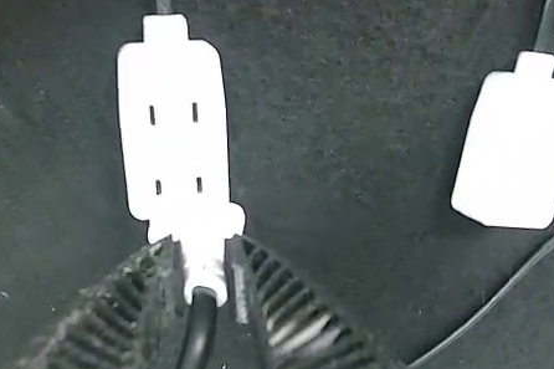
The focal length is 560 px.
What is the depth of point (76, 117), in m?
0.170
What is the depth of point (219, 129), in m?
0.157
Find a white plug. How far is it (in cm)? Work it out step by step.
Pixel: (522, 131)
Endpoints: (497, 225), (544, 54)
Apparent size = sqrt((544 - 497)^2 + (225 - 54)^2) = 177 px
Real size ≈ 5.9 cm
Depth = focal length * real size / apparent size = 560 * 5.9 / 177 = 18.7 cm
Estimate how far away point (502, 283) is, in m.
0.228
